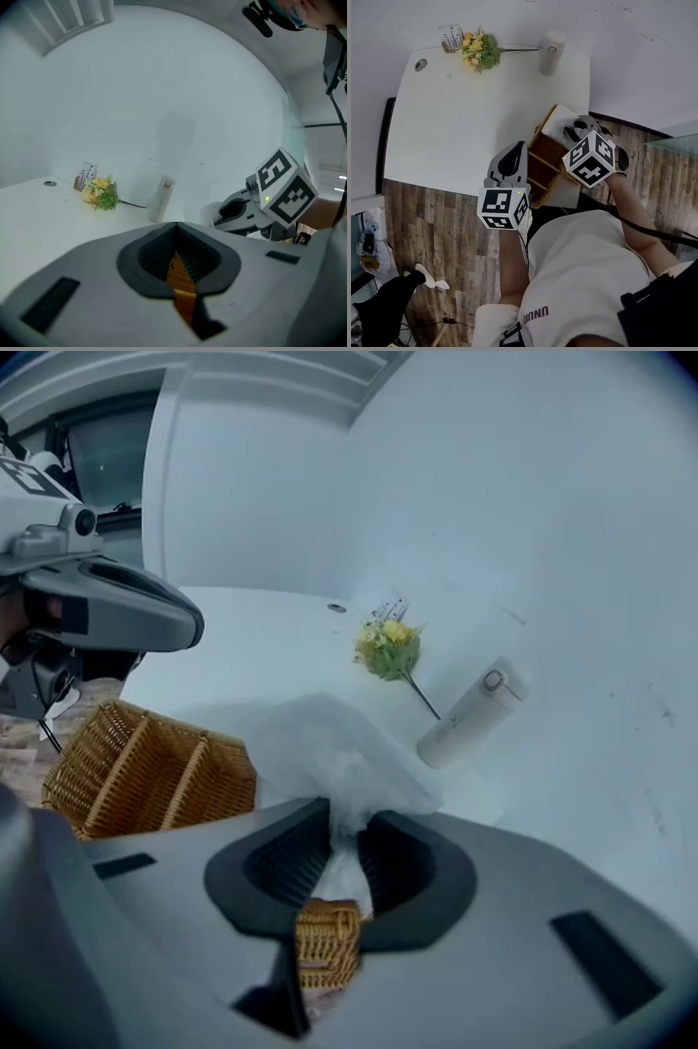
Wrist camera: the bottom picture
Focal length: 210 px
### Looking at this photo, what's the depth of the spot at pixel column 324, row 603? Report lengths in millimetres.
643 millimetres

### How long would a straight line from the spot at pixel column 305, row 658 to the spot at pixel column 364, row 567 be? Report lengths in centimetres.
46.9 centimetres

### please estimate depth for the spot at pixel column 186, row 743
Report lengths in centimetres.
16.7 centimetres

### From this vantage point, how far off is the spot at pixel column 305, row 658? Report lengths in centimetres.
41.5 centimetres

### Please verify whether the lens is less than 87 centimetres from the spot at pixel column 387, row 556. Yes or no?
yes

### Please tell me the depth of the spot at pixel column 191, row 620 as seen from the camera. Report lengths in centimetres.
9.3 centimetres

